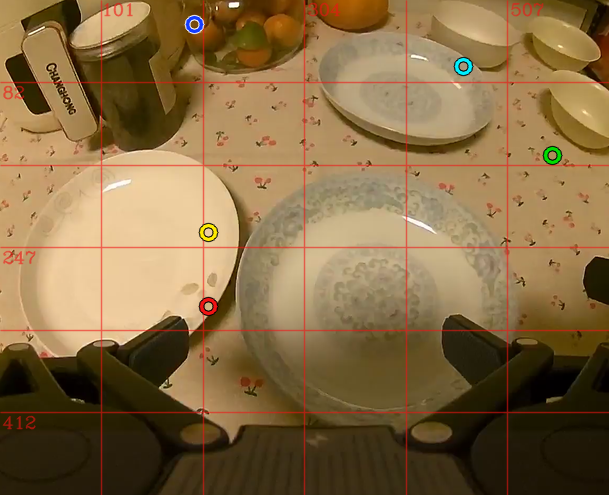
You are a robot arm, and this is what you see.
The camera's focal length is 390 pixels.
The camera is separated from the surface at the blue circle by 32.7 cm.
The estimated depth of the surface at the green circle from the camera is 32.5 cm.
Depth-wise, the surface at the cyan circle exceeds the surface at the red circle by 12.7 cm.
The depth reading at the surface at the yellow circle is 26.2 cm.
